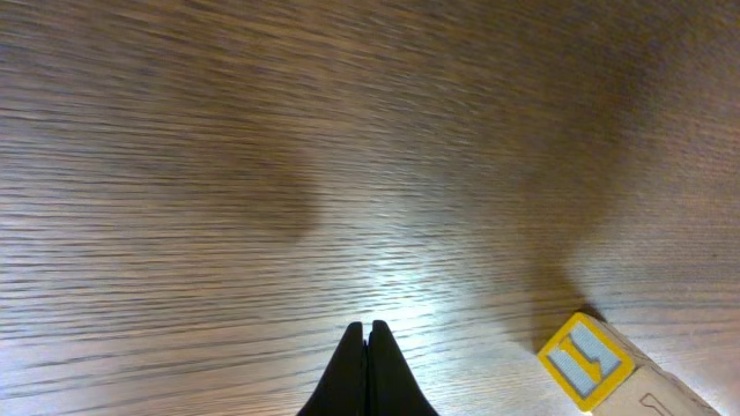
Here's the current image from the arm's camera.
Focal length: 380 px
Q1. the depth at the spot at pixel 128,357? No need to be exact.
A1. 4 inches

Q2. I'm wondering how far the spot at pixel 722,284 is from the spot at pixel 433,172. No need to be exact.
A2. 8 inches

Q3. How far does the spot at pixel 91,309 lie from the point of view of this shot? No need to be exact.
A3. 4 inches

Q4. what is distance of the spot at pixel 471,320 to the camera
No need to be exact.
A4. 6 inches

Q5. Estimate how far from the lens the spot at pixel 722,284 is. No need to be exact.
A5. 8 inches

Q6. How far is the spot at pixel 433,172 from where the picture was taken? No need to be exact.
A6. 4 inches

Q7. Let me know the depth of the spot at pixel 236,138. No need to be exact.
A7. 3 inches

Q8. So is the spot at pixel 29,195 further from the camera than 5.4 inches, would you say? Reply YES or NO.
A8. NO

